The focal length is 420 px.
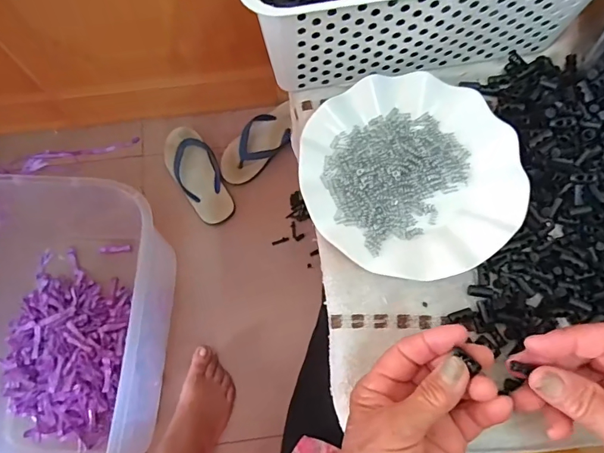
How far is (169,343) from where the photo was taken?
0.810m

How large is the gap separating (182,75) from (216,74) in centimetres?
6.9

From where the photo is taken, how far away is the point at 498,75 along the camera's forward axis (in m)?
0.404

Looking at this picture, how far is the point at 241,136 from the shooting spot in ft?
2.973

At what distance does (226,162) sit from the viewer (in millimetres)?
903

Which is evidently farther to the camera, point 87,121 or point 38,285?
point 87,121

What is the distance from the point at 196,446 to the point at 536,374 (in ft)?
2.009

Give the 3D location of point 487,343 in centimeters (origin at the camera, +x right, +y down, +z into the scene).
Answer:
(14.5, 9.1, 33.0)

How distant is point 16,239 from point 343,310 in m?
0.789

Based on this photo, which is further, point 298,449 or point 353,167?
point 298,449

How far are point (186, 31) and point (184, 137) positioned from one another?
0.235m

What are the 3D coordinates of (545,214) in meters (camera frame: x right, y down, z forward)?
(0.204, -0.010, 0.354)

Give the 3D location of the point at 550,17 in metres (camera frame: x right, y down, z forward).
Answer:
(0.212, -0.178, 0.360)

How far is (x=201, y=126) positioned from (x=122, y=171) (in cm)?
19.7

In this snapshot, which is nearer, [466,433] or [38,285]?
[466,433]

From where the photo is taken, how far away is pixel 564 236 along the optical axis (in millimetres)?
351

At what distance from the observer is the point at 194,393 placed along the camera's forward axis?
2.430ft

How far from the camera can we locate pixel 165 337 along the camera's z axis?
0.799 m

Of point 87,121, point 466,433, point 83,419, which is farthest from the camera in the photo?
point 87,121

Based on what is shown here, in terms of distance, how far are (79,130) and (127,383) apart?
0.646 meters

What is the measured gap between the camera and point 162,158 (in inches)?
36.20

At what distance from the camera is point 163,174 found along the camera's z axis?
35.51 inches

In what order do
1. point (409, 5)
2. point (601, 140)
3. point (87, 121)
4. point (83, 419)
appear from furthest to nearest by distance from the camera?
point (87, 121)
point (83, 419)
point (601, 140)
point (409, 5)
